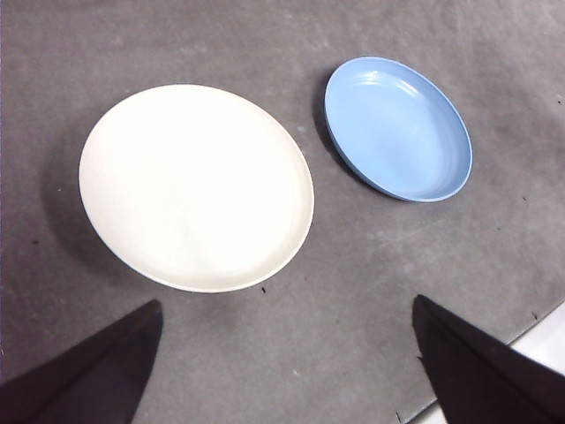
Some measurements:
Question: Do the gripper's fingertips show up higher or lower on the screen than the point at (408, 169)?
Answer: The gripper's fingertips are lower in the image.

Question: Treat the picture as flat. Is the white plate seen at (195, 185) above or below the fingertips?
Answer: The white plate seen at (195, 185) appears above the fingertips in the picture.

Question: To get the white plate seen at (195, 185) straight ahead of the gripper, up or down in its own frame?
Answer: It's down in the gripper's frame.

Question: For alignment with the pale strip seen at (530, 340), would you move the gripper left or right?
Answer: Right, no doubt.

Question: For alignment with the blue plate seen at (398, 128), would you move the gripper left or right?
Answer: Right, no doubt.

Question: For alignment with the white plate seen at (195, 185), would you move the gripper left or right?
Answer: Left, no doubt.

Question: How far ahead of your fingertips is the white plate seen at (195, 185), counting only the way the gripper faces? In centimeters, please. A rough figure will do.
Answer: That'd be 25 cm.

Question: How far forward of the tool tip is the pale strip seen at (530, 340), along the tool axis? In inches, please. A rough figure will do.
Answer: Around 10 in forward.

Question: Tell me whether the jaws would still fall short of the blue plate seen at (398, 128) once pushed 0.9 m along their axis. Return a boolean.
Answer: False

